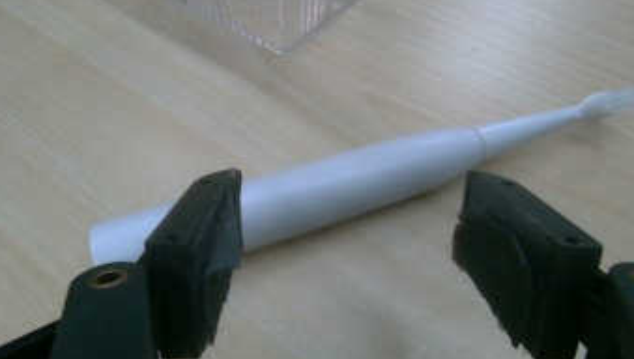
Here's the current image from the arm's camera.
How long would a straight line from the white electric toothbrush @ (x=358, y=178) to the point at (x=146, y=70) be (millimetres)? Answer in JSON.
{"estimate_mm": 125}
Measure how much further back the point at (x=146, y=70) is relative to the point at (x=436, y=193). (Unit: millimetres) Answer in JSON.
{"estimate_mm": 29}
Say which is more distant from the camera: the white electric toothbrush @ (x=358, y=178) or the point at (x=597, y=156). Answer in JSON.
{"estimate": "point at (x=597, y=156)"}
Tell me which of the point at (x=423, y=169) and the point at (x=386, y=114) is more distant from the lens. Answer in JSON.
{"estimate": "point at (x=386, y=114)"}
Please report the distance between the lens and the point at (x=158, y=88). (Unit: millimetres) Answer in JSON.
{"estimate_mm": 196}
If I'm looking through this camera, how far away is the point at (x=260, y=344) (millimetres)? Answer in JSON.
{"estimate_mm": 140}
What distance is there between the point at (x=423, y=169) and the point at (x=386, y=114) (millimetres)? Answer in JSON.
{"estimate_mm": 44}
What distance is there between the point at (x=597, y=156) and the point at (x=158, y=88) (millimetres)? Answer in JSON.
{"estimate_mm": 210}
